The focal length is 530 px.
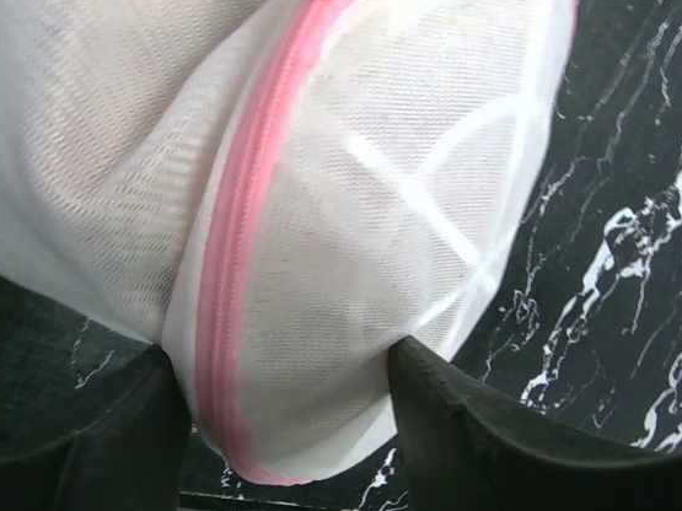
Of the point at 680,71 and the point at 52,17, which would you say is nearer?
the point at 52,17

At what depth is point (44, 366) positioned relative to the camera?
19.0 cm

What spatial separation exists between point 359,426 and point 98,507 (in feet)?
0.271

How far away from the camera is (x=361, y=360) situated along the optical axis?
0.130 metres

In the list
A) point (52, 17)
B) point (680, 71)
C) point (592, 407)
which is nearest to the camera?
point (52, 17)

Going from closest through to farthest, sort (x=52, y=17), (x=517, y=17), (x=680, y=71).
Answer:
(x=52, y=17) → (x=517, y=17) → (x=680, y=71)

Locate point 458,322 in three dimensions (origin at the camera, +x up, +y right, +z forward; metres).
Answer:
(-0.019, 0.032, 0.149)

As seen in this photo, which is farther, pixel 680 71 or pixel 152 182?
pixel 680 71

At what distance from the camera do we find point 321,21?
0.101 meters

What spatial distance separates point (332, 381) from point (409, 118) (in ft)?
0.207

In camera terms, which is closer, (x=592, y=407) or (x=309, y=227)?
(x=309, y=227)

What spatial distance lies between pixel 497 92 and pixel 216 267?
7.8 cm

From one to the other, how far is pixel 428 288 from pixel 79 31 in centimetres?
9.4

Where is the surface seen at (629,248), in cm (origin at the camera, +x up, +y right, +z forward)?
(0.3, 16.2, 31.1)

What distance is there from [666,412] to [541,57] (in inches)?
14.25

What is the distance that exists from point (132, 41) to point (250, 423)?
86 millimetres

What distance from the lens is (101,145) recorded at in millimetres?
100

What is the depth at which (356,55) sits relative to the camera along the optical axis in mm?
108

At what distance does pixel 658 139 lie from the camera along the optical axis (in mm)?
288

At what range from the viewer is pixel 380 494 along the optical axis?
298 millimetres

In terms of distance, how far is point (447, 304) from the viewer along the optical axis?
5.55 inches

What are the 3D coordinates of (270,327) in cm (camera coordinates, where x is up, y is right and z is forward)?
(-1.6, -1.5, 11.4)

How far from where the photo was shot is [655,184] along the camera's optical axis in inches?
11.83
